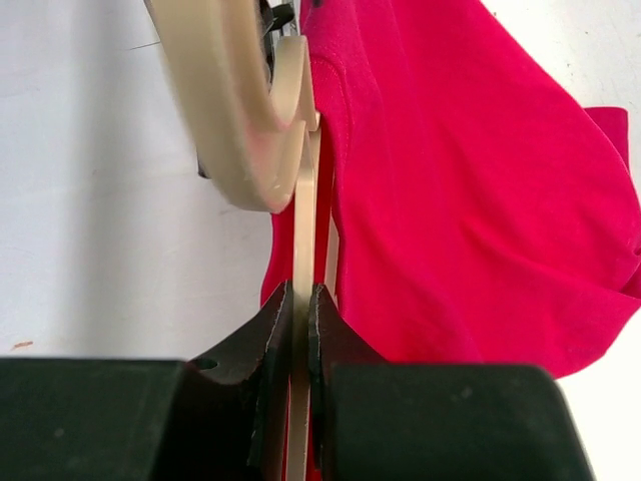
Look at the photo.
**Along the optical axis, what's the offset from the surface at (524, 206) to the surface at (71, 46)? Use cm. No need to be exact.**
21

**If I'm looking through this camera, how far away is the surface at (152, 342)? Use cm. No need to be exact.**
42

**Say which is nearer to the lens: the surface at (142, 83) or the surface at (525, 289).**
surface at (525, 289)

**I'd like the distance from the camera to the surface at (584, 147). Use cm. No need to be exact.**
35

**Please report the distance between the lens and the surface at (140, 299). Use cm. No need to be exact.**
44

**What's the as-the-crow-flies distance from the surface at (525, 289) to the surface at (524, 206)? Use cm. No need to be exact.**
7

